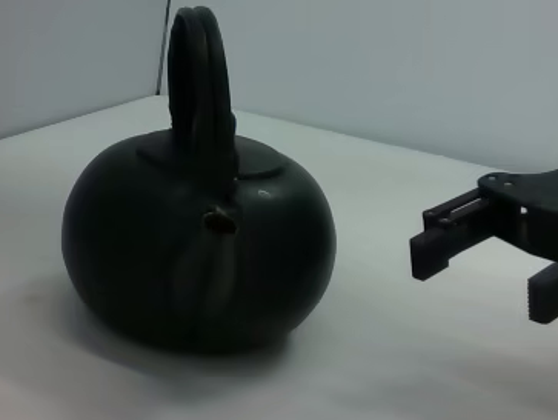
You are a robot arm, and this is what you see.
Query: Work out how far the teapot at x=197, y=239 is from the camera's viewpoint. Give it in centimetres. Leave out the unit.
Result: 39.4
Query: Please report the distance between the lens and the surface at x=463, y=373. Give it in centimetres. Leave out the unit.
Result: 47.3
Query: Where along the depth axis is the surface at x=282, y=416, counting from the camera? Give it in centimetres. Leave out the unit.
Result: 40.6
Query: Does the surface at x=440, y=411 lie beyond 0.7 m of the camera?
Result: no
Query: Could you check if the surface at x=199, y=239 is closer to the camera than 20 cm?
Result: no
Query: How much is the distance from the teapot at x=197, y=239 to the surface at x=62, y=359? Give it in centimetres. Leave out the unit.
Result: 8.8
